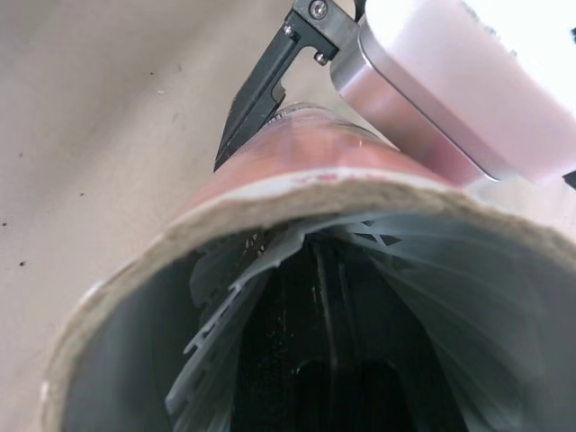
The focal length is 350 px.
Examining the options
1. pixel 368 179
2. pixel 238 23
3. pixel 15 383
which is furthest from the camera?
pixel 238 23

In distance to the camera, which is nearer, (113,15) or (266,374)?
(266,374)

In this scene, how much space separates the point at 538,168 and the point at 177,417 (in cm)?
7.8

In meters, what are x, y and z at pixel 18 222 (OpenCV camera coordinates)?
(-0.116, 0.002, 0.150)

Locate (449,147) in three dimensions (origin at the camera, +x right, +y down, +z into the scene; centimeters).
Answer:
(3.0, -1.3, 6.5)

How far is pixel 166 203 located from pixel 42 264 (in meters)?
0.06

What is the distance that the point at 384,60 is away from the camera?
6.1 cm

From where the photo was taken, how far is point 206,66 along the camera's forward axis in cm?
18.8

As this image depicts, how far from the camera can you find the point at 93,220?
0.16 metres

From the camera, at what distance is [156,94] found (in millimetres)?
177

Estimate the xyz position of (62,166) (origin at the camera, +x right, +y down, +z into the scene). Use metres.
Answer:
(-0.103, -0.024, 0.158)

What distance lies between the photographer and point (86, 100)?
16.5 centimetres

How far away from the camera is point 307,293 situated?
6.5 cm

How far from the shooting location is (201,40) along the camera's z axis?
0.19 m

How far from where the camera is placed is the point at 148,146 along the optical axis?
0.567 ft

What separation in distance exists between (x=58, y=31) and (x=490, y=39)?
18.8 centimetres

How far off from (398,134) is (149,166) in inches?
5.42

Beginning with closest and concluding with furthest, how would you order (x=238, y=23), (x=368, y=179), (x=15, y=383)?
(x=368, y=179)
(x=15, y=383)
(x=238, y=23)

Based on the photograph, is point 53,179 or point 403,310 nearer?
point 403,310

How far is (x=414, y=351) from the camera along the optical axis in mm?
58

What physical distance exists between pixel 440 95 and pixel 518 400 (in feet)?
0.19

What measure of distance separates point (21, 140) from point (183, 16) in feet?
0.33

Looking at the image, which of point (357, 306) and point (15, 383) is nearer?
point (357, 306)
